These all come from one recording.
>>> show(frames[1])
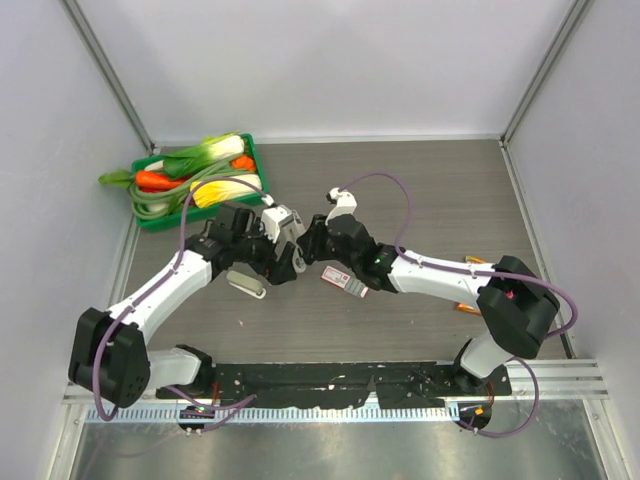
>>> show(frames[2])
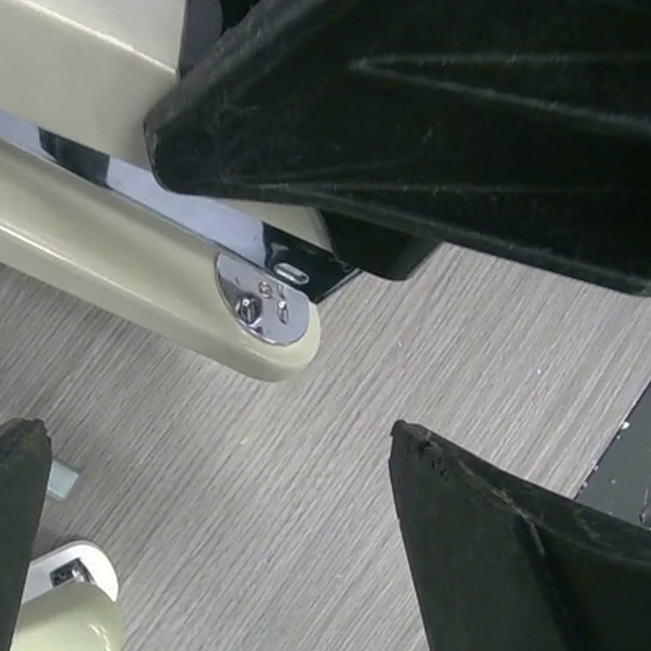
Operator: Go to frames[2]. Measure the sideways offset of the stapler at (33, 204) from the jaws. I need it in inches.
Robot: left 1.3 inches
